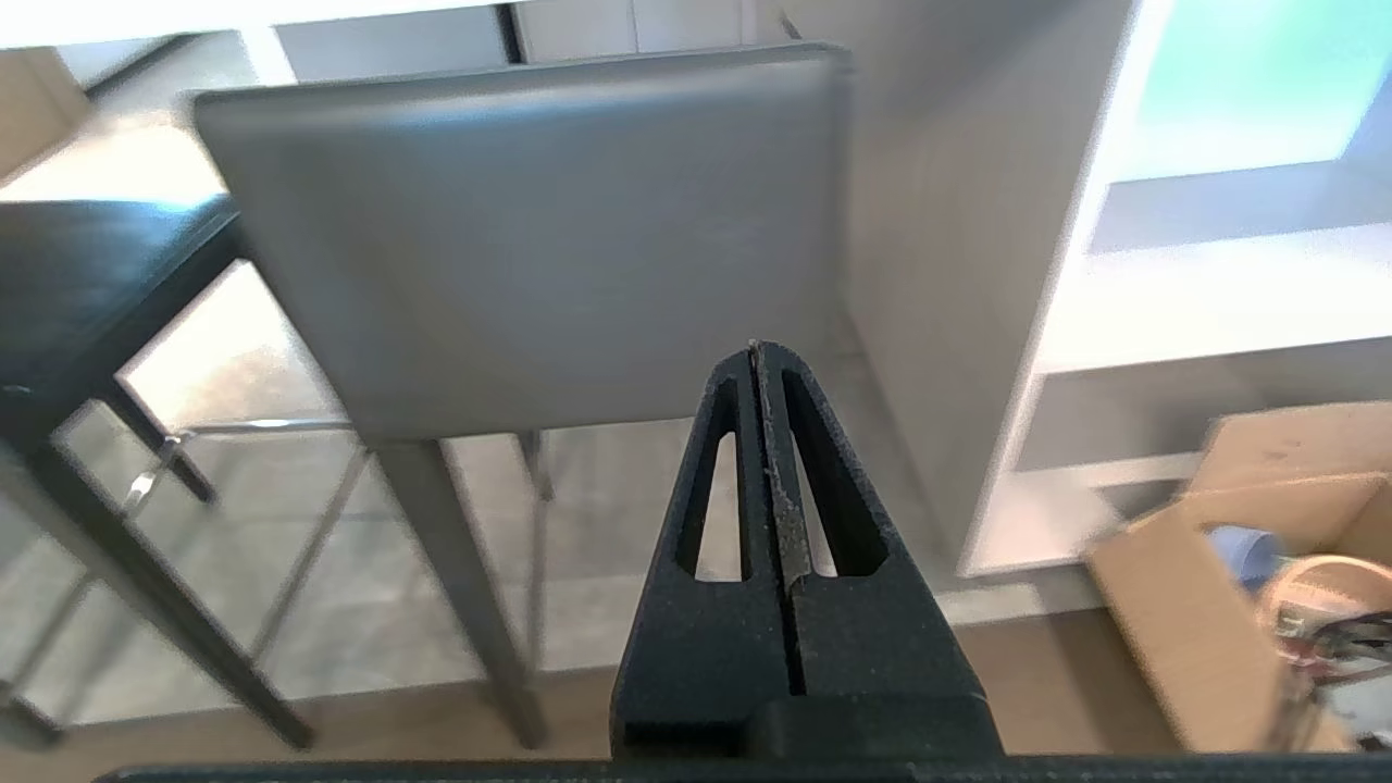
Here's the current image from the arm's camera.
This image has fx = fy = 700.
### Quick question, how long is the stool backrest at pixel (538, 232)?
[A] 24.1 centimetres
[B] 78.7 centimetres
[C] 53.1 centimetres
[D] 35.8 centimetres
[D] 35.8 centimetres

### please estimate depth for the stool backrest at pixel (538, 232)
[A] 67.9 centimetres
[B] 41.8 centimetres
[B] 41.8 centimetres

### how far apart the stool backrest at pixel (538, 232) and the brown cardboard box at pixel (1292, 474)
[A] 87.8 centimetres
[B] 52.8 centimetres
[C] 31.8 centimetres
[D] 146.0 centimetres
[A] 87.8 centimetres

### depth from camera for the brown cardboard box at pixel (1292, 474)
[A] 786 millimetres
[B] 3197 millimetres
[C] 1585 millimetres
[A] 786 millimetres

